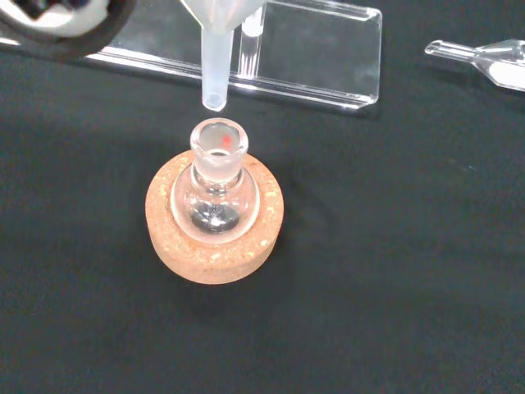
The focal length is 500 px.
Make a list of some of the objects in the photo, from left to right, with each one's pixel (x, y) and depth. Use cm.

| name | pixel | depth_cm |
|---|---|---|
| round cork ring | [196, 261] | 26.7 |
| clear glass flask | [215, 199] | 26.4 |
| clear plastic tray | [322, 52] | 38.6 |
| clear glass flask | [503, 62] | 39.0 |

